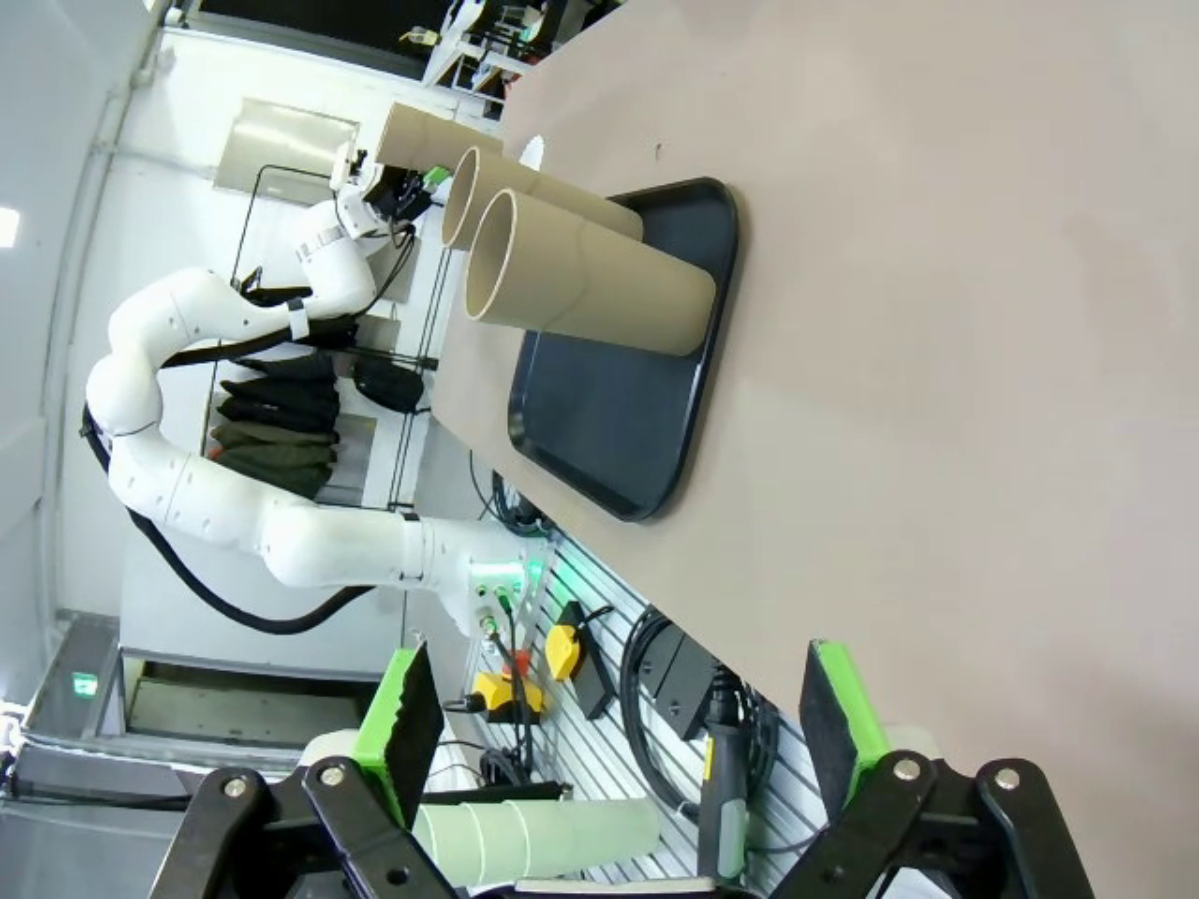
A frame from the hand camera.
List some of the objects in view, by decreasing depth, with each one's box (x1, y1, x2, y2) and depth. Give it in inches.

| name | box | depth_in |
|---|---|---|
| beige cup | [375, 103, 502, 172] | 30.5 |
| black tray | [508, 178, 738, 521] | 22.3 |
| beige cup | [442, 146, 643, 249] | 18.7 |
| beige cup | [465, 189, 716, 356] | 15.0 |

